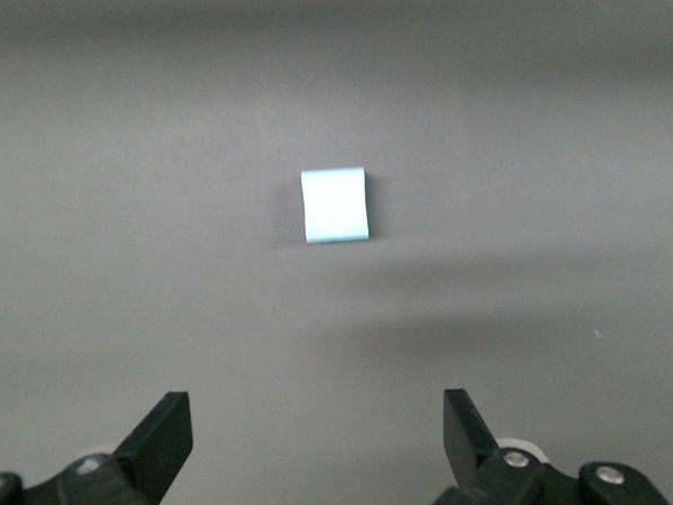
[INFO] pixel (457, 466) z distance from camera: 5.2 inches.
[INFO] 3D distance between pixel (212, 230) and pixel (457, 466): 14.9 inches.
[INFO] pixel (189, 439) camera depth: 5.9 inches.
